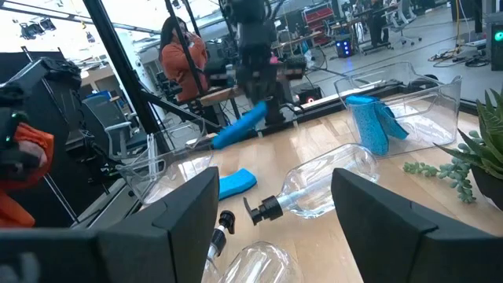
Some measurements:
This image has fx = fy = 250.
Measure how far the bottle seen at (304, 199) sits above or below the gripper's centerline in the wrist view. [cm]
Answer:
14.4 centimetres down.
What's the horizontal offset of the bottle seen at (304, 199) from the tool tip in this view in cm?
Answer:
6.4 centimetres right.
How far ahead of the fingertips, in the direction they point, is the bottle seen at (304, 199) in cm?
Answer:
20.7 centimetres.
